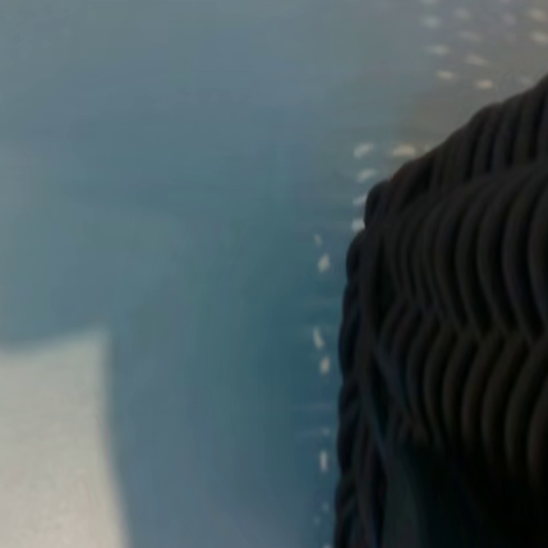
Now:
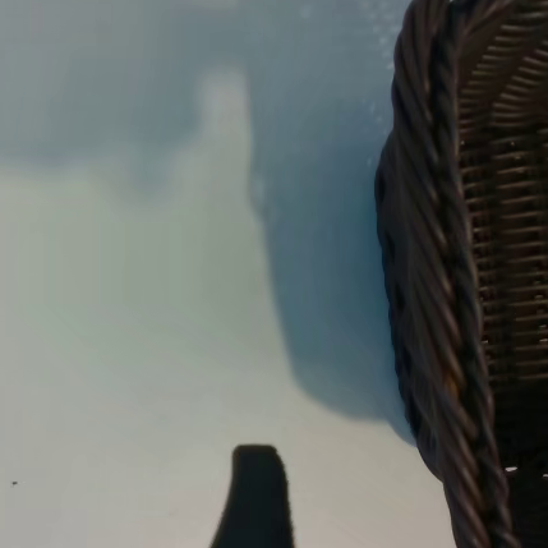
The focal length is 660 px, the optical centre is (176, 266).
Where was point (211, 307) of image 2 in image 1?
[98, 429]
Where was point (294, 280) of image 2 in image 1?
[239, 384]
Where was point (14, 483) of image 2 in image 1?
out of view
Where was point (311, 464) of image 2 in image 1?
out of view
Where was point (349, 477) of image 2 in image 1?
out of view
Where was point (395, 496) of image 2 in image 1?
out of view
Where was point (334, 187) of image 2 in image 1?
[315, 233]
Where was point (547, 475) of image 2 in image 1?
out of view
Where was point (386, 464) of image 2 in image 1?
out of view
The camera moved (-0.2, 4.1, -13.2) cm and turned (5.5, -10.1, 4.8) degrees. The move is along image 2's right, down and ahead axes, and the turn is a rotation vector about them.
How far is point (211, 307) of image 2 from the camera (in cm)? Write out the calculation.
Same point in image 1: (98, 429)
Lens distortion: small
Without the rotation = (98, 429) rotated by (-5.5, 10.1, -4.8) degrees = (231, 499)
Parallax in y = 499 - 307 = 192 px
Pixels from centre = 499 - 266 = 233 px
Depth = (focal length * move down - pixels from centre * move ahead) / parallax = (660 * 4.1 - 233 * (-13.2)) / 192 = (2706 - (-3075.6)) / 192 = 5781.6 / 192 = 30.1 cm
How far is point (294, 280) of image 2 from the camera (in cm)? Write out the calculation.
Same point in image 1: (239, 384)
Lens distortion: small
Without the rotation = (239, 384) rotated by (-5.5, 10.1, -4.8) degrees = (376, 445)
Parallax in y = 445 - 280 = 165 px
Pixels from centre = 445 - 266 = 179 px
Depth = (focal length * move down - pixels from centre * move ahead) / parallax = (660 * 4.1 - 179 * (-13.2)) / 165 = (2706 - (-2362.8)) / 165 = 5068.8 / 165 = 30.7 cm
